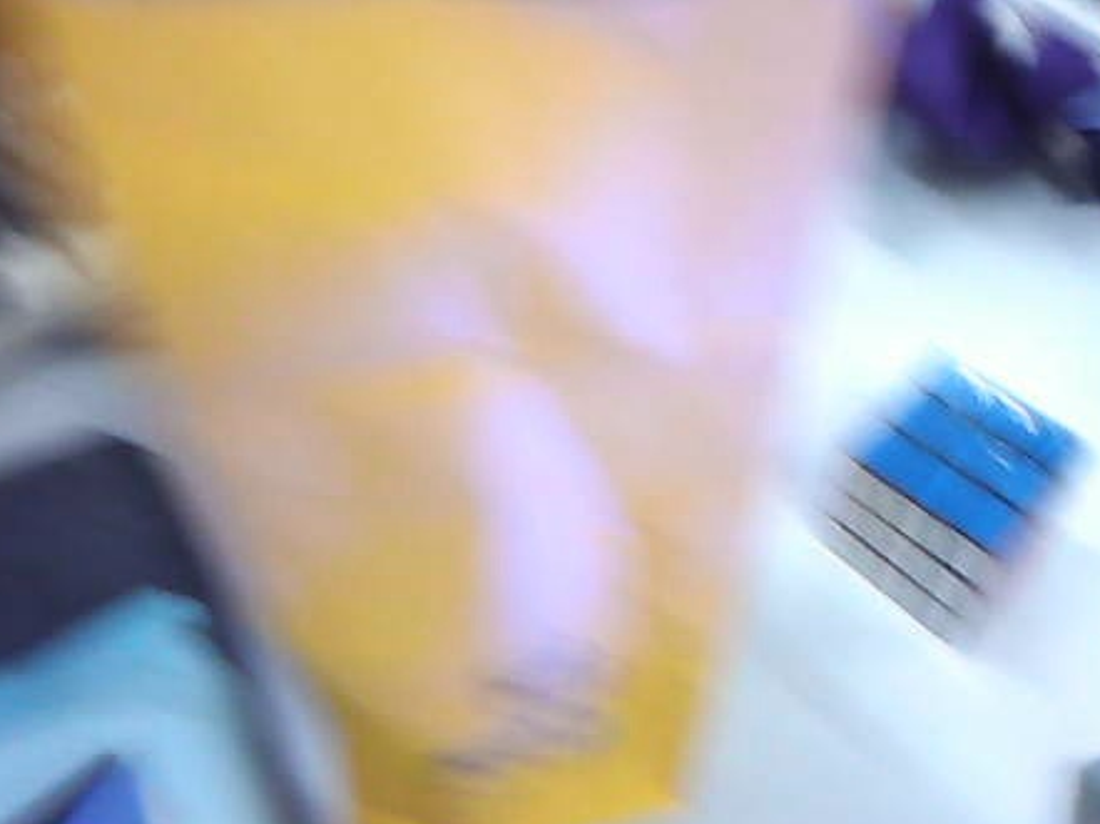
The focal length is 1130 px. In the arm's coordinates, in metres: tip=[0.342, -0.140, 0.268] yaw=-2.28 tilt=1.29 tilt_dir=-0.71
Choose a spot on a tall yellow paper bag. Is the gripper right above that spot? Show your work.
Tall yellow paper bag: pixel (441, 392)
Where the gripper would land: below the image
Error right in the image ≈ -0.032 m
Error up in the image ≈ 0.070 m
Image right, in the arm's axes = (cos(yaw), sin(yaw)) = (cos(-2.28), sin(-2.28)) = (-0.651, -0.759)
Image up, in the arm's axes = (-sin(yaw), cos(yaw)) = (0.759, -0.651)
Move = error right × image right + error up × image up = -0.032 × (-0.651, -0.759) + 0.070 × (0.759, -0.651) = (0.074, -0.021) m
Goal = tip + move = (0.342, -0.140) + (0.074, -0.021) = (0.416, -0.161) m
Length of the move = √(0.074² + (-0.021)²) = 0.077 m
Lined up (within 0.02 m)? 0.077 ≥ 0.02, so no
